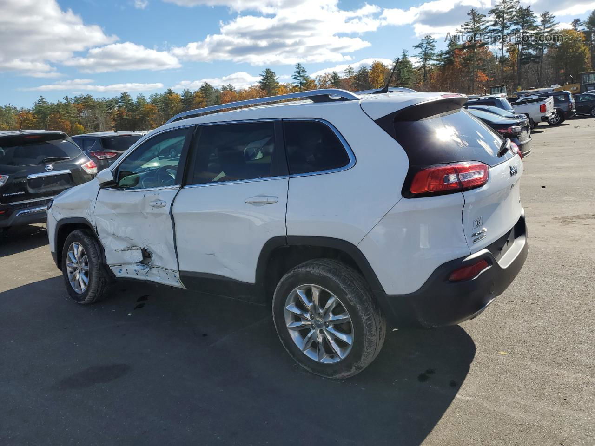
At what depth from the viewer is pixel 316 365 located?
3.28 metres

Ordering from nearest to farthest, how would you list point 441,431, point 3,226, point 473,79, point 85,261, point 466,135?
point 441,431 → point 466,135 → point 85,261 → point 3,226 → point 473,79

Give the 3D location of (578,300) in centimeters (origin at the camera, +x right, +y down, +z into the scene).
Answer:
(241, 67, 406)

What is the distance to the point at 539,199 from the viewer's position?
7980mm

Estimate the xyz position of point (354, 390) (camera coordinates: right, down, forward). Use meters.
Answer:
(0.38, 1.11, 3.12)

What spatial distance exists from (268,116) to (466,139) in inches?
55.0

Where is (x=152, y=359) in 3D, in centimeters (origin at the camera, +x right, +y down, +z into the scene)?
(-115, 109, 375)

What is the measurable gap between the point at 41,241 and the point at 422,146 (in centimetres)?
756

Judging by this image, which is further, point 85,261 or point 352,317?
point 85,261

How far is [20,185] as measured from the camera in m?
7.55

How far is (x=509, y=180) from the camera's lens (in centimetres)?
322

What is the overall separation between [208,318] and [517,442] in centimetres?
283

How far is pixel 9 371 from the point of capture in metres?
3.71

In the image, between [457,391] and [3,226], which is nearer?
[457,391]

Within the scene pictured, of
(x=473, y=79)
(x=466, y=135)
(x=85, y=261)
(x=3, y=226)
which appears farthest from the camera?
(x=473, y=79)

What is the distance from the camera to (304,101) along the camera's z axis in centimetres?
356

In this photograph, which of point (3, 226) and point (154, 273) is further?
point (3, 226)

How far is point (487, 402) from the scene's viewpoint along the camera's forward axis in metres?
2.87

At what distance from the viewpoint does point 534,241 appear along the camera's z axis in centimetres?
579

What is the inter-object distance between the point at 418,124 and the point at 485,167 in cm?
50

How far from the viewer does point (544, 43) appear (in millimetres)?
76562

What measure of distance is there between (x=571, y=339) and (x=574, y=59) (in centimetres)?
8909

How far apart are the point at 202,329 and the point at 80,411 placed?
1.29 meters
